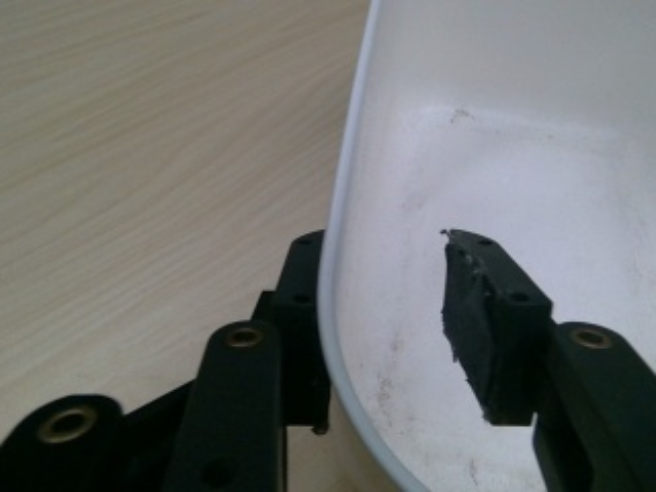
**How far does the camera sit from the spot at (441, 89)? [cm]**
The camera is 29.0 cm from the spot at (441, 89).

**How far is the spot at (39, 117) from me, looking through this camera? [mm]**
The spot at (39, 117) sits about 297 mm away.

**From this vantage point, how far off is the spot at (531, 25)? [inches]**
I'd say 10.3 in.

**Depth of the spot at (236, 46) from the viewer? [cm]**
33.7 cm, roughly.

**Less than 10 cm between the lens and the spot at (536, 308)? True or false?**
True.

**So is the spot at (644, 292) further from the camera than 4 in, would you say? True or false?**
True.

